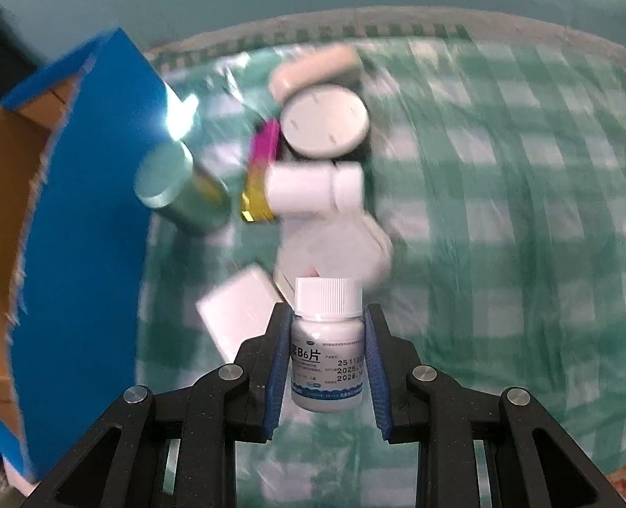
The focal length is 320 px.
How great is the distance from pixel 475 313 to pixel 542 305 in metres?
0.05

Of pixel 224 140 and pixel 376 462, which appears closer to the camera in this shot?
pixel 376 462

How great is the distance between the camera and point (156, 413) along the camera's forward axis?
0.223 ft

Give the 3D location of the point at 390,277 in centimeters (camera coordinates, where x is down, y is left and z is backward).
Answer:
(1.5, -4.8, -19.1)

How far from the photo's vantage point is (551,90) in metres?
0.20

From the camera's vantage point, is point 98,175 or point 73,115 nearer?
point 73,115

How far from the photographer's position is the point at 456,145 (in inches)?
7.97

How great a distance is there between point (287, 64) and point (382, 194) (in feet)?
0.40

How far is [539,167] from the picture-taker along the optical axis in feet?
0.61

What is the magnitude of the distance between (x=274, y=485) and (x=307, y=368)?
0.14m

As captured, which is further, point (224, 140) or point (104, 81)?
point (224, 140)

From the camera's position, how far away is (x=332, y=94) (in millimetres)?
199

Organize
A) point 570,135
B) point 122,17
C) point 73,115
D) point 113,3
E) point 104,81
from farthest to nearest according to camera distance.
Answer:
point 122,17, point 113,3, point 570,135, point 104,81, point 73,115

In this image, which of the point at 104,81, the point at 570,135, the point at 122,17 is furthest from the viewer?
the point at 122,17

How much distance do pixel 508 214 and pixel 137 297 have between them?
10.79 inches

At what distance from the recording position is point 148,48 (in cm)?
73.7

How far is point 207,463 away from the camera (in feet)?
0.17

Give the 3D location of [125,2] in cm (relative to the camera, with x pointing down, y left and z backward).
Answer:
(-67.2, 52.7, -53.9)

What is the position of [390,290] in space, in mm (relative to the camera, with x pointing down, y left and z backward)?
(23, -47, -190)

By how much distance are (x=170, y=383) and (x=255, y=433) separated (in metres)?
0.17

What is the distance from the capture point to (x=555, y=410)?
146 mm

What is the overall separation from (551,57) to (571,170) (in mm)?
137

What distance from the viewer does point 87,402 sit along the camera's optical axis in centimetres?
14.6
